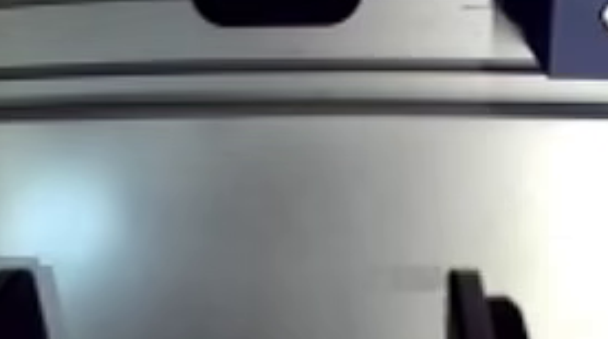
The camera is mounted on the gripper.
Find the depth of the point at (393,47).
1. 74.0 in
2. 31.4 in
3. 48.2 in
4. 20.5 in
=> 4
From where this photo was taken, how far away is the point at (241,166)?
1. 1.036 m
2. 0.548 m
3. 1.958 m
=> 2
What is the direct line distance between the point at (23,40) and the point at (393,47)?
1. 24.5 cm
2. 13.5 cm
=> 1
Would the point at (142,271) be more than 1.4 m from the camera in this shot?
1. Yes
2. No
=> 2
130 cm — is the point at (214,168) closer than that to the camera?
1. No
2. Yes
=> 2
